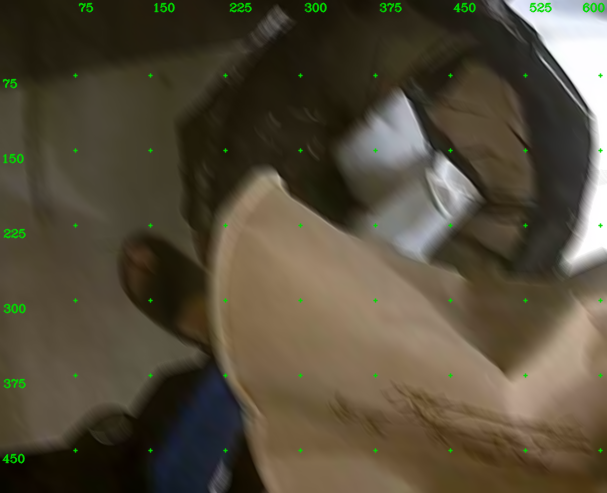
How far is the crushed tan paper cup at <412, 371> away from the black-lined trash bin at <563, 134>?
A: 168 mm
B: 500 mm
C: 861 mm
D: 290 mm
D
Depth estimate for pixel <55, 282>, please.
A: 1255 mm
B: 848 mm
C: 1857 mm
B
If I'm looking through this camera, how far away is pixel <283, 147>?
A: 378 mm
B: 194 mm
A
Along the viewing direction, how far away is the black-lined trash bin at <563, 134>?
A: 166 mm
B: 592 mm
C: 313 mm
C
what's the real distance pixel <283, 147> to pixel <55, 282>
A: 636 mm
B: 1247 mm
A
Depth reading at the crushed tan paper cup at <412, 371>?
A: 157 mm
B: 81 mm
B
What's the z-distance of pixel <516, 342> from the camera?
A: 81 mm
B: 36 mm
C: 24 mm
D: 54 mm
A
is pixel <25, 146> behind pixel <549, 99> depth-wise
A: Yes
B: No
A
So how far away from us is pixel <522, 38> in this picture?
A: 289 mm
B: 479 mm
A
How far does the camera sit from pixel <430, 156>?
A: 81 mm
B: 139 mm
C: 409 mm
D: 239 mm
C
